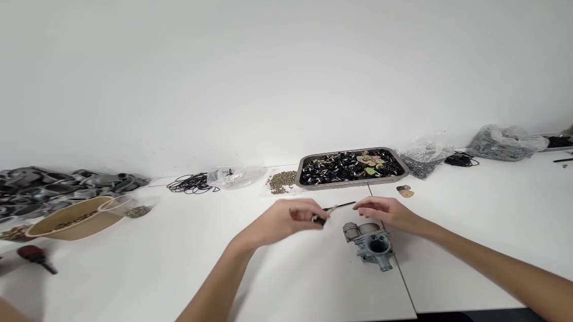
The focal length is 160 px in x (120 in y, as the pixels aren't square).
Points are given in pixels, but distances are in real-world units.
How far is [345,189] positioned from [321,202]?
90mm

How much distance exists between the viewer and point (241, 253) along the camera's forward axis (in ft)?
0.740

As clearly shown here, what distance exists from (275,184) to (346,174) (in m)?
0.233

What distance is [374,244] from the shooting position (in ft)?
0.721

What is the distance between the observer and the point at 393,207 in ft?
0.796

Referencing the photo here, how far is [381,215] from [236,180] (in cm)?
46.2

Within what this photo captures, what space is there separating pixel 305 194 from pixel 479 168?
1.725ft

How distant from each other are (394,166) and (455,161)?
0.654ft

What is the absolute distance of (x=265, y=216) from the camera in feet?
0.797

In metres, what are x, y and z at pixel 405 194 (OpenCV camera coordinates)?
(0.295, 0.110, 0.338)

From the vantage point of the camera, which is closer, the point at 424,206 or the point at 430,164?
the point at 424,206

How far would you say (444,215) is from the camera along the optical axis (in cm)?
26.0

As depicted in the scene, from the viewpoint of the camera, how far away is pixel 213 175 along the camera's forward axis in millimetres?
605

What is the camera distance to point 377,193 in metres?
0.371

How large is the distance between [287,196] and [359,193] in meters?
0.200

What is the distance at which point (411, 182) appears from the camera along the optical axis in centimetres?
36.4

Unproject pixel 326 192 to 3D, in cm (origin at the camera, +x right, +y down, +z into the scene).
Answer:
(10.7, 11.3, 43.2)

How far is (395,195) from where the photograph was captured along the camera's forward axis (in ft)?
1.138

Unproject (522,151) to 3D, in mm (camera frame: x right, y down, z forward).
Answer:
(616, -41, 275)
